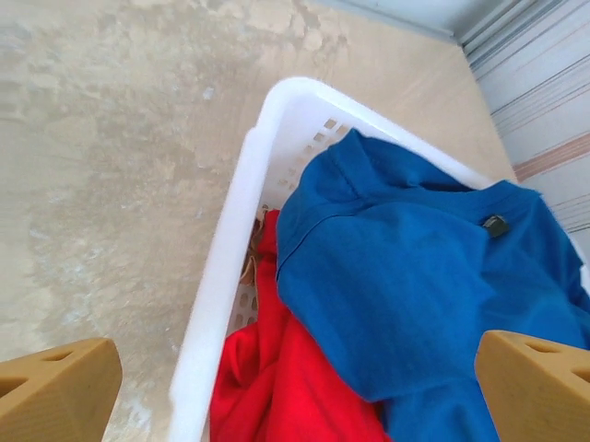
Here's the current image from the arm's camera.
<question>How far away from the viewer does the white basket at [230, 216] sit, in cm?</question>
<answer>About 18.0cm from the camera.</answer>
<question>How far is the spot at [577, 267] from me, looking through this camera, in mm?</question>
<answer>It's 288mm away.</answer>
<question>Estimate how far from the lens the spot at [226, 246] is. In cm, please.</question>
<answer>Estimated at 17.4cm.</answer>
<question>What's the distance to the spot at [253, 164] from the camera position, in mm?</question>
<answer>Close to 197mm.</answer>
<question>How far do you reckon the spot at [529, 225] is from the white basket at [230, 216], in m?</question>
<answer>About 0.226m.</answer>
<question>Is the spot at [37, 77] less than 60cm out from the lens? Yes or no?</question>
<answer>yes</answer>
